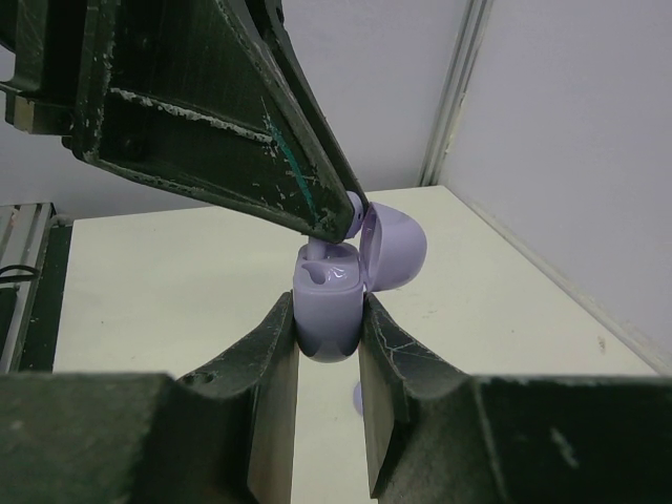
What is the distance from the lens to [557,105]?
2.024 ft

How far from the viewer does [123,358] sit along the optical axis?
45.0cm

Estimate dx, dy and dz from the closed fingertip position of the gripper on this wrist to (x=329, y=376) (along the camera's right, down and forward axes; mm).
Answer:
(-6, 123, 316)

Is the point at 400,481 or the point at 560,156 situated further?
the point at 560,156

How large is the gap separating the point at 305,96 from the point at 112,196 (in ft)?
2.209

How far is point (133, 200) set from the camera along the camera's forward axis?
711mm

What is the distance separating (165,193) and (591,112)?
685 mm

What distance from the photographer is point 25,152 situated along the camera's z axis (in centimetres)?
60.8

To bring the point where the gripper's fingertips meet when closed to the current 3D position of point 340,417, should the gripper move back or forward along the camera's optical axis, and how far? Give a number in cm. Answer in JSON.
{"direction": "forward", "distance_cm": 27.8}

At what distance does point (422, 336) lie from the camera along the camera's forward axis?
0.532 m

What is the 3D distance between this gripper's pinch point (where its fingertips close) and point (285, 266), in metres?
0.465

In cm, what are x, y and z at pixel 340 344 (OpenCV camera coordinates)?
(0.1, 2.6, 11.7)

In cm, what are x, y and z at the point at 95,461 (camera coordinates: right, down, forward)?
(-1.8, 1.5, 3.0)

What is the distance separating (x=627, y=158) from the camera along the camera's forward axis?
0.535 meters

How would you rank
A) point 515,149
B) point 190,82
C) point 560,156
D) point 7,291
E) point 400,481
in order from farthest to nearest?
point 515,149
point 560,156
point 7,291
point 190,82
point 400,481

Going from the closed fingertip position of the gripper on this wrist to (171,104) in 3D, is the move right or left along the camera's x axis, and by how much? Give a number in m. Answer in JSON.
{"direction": "left", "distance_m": 0.047}

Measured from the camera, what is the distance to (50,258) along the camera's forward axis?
0.567 m

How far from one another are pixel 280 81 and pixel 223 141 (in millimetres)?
25

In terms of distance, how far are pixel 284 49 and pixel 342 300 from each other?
87 mm

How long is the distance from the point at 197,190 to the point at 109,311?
0.448 meters

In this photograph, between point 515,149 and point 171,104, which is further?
point 515,149

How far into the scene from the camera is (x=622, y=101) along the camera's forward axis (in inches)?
20.90

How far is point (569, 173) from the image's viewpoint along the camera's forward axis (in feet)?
2.020

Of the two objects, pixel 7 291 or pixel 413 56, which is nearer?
pixel 7 291

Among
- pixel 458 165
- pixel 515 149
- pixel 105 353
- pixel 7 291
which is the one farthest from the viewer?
pixel 458 165

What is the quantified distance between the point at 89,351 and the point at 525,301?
1.910 feet

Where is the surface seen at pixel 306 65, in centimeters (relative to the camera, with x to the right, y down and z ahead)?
(-5.0, -31.3, 68.1)
